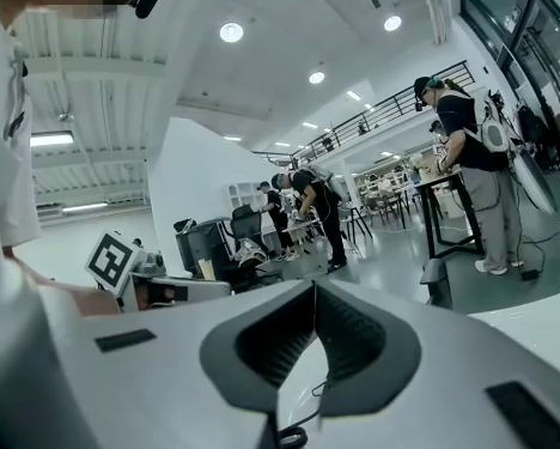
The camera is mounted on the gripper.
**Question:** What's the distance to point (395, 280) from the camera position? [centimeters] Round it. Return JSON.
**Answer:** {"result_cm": 136}

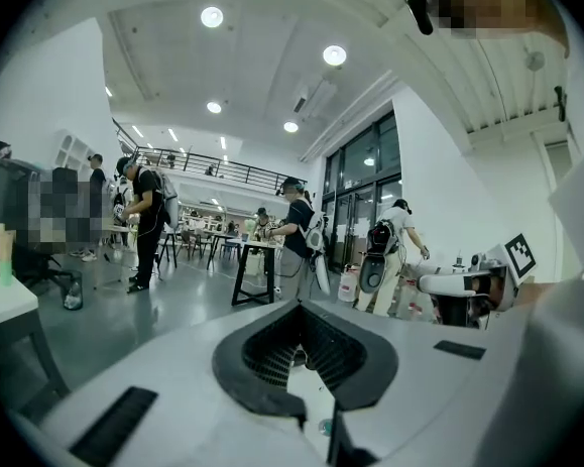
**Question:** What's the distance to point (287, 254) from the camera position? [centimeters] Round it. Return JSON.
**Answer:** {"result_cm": 138}

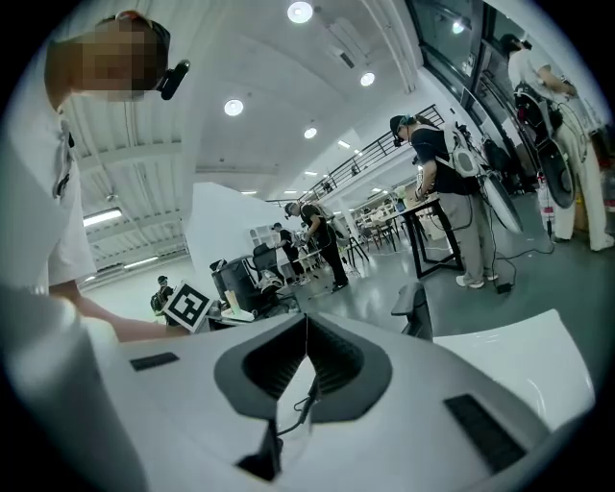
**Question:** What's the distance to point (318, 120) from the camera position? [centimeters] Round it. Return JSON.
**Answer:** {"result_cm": 479}

